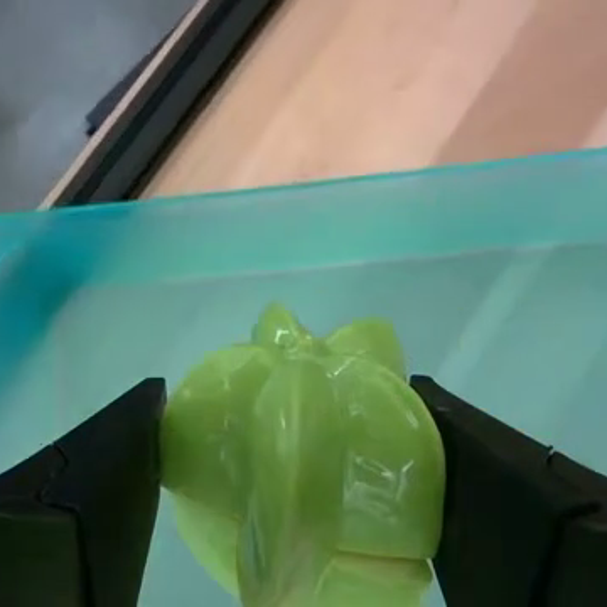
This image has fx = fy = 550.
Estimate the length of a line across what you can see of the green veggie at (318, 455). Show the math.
Real span ≈ 4.5 cm
Endpoints: (162, 455), (444, 455)
Apparent span = 444 - 162 = 282 px
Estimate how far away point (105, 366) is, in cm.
22.5
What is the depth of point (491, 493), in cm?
7.2
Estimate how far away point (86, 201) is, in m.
0.223
